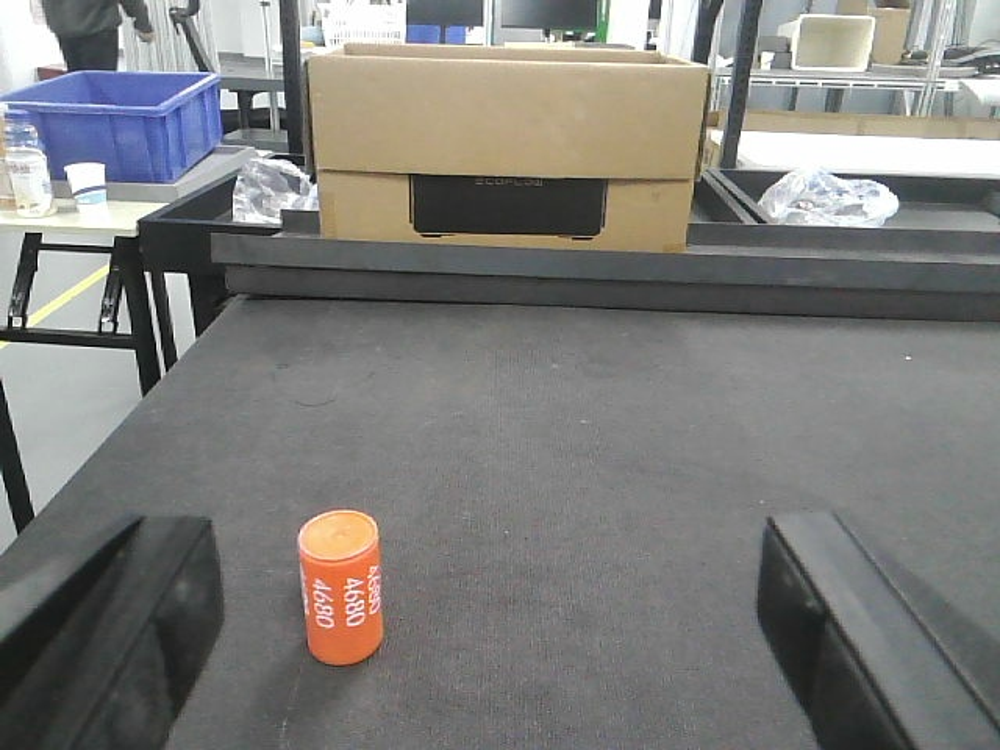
[request] Does the orange-capped container surpass 110 millimetres in width?
[reply] No
[request] Quick question, how long is the orange-capped container? A rough figure will do. Don't use digits.
[reply] Ninety millimetres
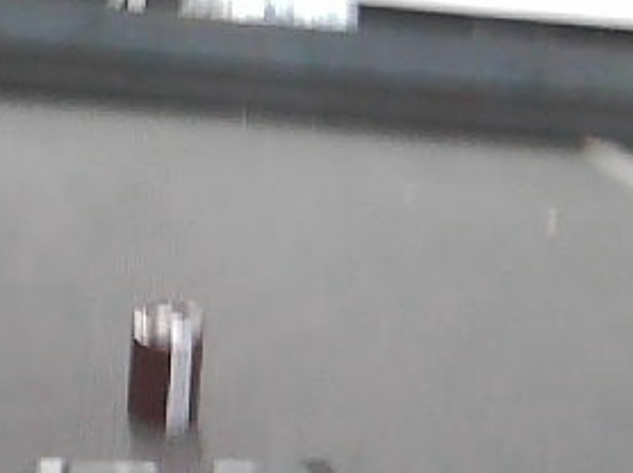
[request] Does the cylindrical capacitor surpass 60 millimetres in width?
[reply] No
[request] Quick question, how long is the cylindrical capacitor? A rough figure will do. Don't use digits.
[reply] Fifty-one millimetres
